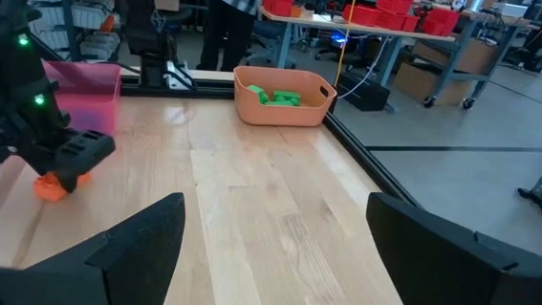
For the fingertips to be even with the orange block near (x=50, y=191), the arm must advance 9.3 in.
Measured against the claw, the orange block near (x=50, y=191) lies left.
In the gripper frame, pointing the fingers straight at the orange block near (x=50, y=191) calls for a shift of 9.9 in to the left and 4.8 in down.
